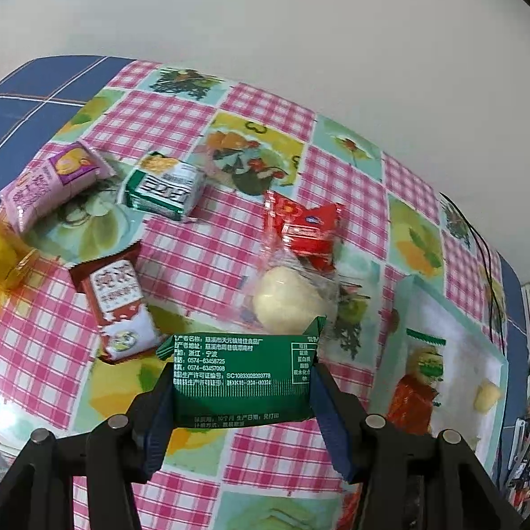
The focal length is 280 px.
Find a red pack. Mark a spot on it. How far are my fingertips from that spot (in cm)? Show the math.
Where the fingertips would meet: pixel (243, 370), depth ≈ 13.1 cm
Red pack: pixel (308, 232), depth ≈ 21.4 cm
Forward = object depth − fingertip depth = 21.4 − 13.1 = 8.3 cm
Right of the fingertips ≈ 5.2 cm
Down from the fingertips ≈ -8.8 cm
Straight-line distance = √(forward² + right² + down²) = √(8.3² + 5.2² + (-8.8)²) = 13.2 cm
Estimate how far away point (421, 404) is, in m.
0.153
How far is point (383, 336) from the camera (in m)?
0.259
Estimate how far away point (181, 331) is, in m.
0.207
